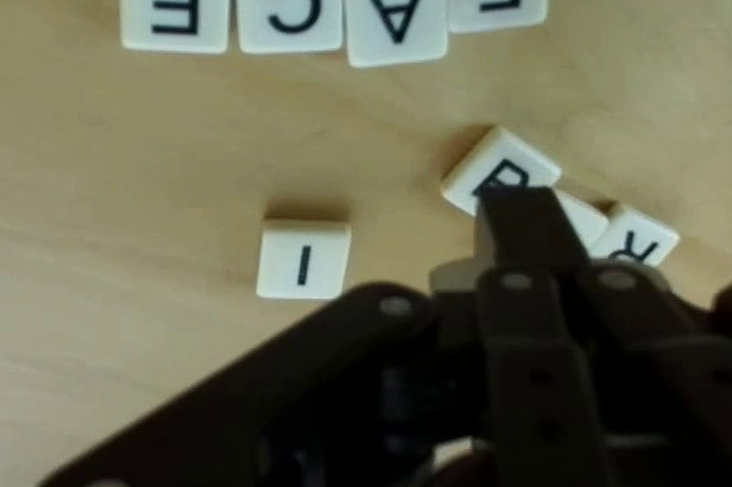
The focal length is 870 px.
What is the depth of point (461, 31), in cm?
16.3
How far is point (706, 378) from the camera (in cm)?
9.8
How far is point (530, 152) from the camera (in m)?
0.183
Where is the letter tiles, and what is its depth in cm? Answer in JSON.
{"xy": [290, 5], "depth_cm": 15.4}
